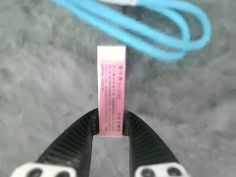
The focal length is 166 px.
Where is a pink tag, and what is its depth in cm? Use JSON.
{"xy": [111, 89], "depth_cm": 11.1}
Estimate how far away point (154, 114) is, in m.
0.15
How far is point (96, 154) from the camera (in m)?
0.17
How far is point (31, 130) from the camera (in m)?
0.16
